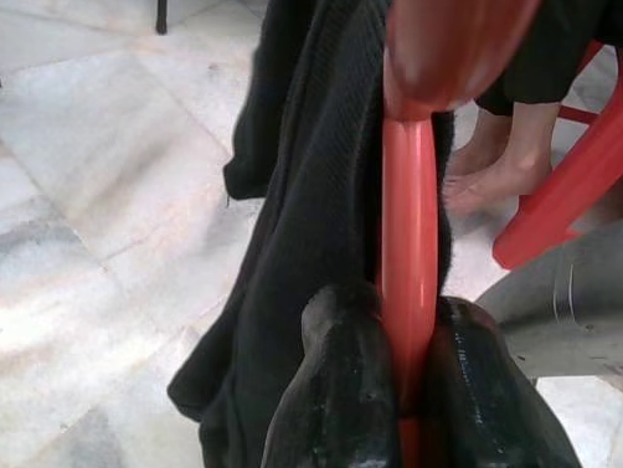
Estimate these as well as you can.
Give me the depth of the point at <382, 324>. Use cm.
=> 7.8
The point at <600, 186> — depth (cm)?
=> 75.9
Is the point at <109, 365> less than 100cm away from where the picture was taken? Write 1 for yes and 0 for no.
=> 1
Checking: how far is the point at <492, 220> from my camera right now (cm)?
=> 100.1
What's the range from the camera to the point at <31, 98> (cm)?
=> 107.1
which of the point at <101, 52> and the point at <611, 165> does the camera see from farther away
=> point at <101, 52>
Any idea how far the point at <611, 165> is from the point at <600, 186> (cm)?
=> 4.6
